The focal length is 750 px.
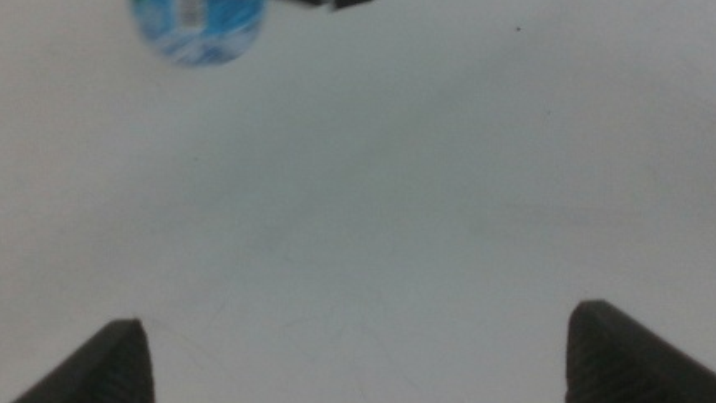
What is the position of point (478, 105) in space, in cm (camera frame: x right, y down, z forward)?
(7.3, -5.9, 45.6)

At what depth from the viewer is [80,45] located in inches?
19.88

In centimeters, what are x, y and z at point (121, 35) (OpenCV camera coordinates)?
(-16.2, -11.4, 50.9)

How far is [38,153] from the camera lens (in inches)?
17.96

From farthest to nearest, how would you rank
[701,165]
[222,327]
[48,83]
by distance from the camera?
[48,83]
[701,165]
[222,327]

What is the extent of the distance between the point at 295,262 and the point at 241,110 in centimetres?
11.6

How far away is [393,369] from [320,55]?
0.22 meters

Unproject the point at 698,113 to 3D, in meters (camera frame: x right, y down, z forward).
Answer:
(0.198, -0.051, 0.442)

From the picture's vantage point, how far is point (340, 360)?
1.227ft

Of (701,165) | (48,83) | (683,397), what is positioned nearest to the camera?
(683,397)

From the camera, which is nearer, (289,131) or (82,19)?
(289,131)

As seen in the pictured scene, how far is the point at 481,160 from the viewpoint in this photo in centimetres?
43.5

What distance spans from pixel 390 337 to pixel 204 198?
136 millimetres

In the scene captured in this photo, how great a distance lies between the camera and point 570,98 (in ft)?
1.49

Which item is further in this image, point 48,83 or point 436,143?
point 48,83

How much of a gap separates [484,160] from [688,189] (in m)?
0.11

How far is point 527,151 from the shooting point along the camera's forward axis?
435 millimetres

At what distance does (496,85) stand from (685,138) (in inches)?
4.38

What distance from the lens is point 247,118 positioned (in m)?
0.46

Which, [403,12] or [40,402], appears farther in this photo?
[403,12]

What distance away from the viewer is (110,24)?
1.690 feet

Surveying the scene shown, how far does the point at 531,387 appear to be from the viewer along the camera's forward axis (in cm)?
36.3

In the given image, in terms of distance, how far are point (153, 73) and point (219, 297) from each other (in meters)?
0.17
